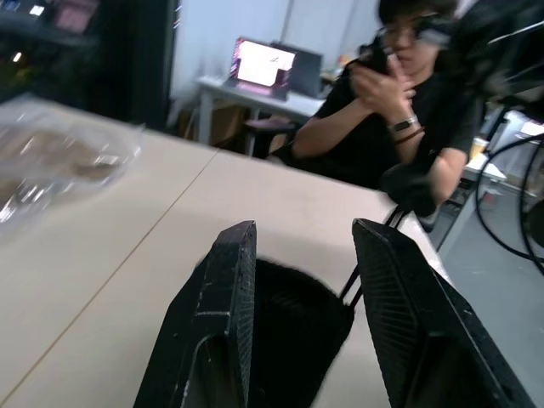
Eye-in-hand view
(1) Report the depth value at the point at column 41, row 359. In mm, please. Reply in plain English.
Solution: In camera coordinates, the point at column 41, row 359 has a depth of 232 mm.
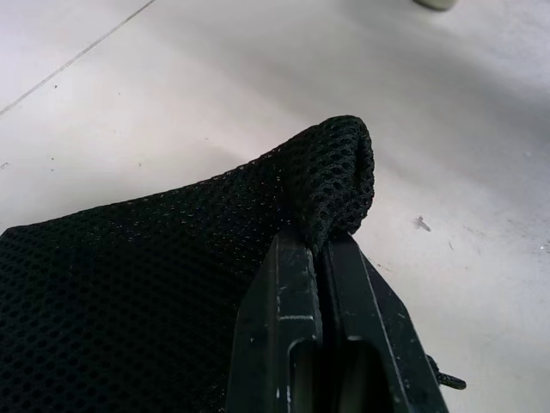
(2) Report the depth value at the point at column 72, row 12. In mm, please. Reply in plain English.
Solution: In camera coordinates, the point at column 72, row 12 has a depth of 205 mm.
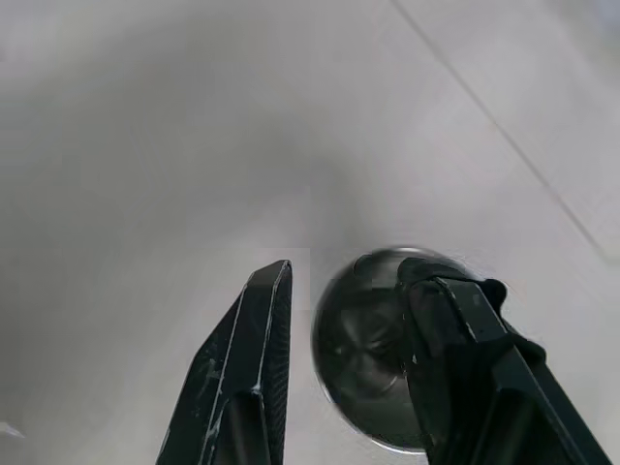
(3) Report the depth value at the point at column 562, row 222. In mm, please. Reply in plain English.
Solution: In camera coordinates, the point at column 562, row 222 has a depth of 259 mm.
